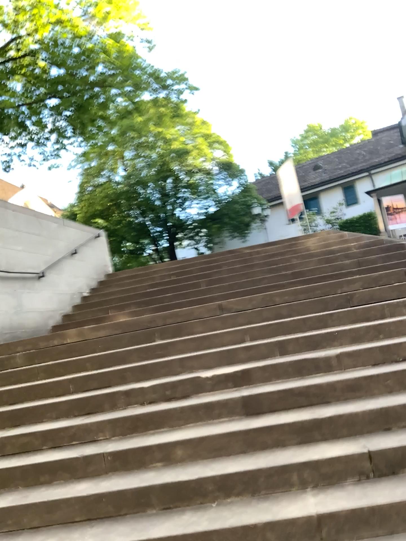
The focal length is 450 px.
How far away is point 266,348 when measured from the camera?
13.1 ft

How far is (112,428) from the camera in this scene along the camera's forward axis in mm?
3273

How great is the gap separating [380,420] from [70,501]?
1946 mm

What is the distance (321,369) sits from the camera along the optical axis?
3500mm

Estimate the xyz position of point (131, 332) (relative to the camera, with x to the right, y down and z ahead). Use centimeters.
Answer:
(-76, 72, 485)

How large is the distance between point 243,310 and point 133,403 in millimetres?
1675

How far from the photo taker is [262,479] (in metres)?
2.54

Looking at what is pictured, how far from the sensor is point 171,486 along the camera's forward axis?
2.64m

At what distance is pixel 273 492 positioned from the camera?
246cm

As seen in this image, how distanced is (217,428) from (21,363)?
7.99 feet

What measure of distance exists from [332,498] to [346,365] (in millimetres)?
1313

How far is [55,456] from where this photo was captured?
305cm

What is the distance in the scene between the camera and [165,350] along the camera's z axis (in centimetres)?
430

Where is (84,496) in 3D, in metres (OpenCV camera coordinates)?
(-0.70, 1.39, 2.70)

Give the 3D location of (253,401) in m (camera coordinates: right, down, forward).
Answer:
(0.38, 0.99, 3.29)

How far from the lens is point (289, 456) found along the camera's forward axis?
2648 mm
